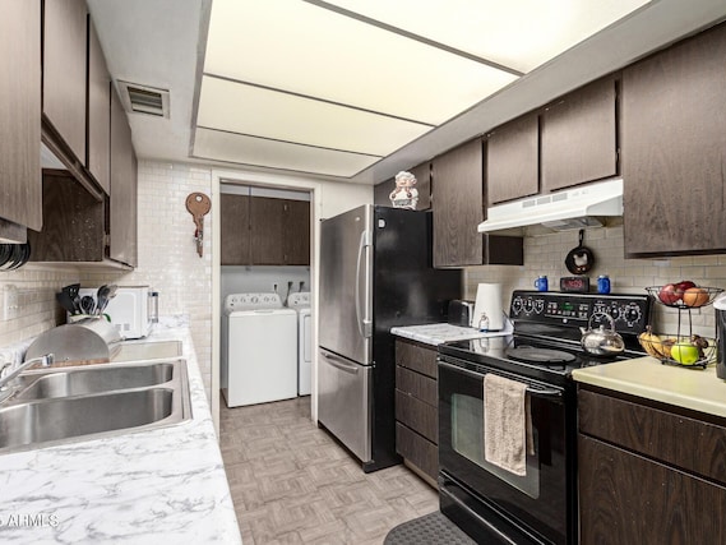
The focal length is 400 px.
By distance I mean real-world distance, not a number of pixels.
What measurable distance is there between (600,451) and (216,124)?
2316 mm

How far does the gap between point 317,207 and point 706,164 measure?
260cm

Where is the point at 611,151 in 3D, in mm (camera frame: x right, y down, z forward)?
(1046, -509, 1642)

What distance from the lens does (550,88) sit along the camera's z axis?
1749mm

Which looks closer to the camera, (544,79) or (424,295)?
(544,79)

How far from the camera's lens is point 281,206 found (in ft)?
14.8

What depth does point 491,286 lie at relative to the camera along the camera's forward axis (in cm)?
241

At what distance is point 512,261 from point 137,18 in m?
2.11

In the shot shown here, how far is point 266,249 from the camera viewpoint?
444cm

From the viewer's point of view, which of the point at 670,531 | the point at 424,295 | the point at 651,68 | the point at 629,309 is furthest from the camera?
the point at 424,295

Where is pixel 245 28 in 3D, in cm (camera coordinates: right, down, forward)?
(-39, -82, 136)

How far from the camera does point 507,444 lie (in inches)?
62.7

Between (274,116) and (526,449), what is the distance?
194 centimetres

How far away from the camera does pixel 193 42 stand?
1.46m

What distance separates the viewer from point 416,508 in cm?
215

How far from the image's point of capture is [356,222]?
2.68 metres

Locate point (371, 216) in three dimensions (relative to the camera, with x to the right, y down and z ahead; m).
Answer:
(0.06, -0.36, 2.58)

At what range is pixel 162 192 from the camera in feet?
9.67

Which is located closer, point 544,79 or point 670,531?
point 670,531

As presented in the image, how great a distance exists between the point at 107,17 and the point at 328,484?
246 cm

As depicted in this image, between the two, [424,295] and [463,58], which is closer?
[463,58]

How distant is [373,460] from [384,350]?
2.31 ft

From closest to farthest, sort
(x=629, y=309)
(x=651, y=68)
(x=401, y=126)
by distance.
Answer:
(x=651, y=68) → (x=629, y=309) → (x=401, y=126)
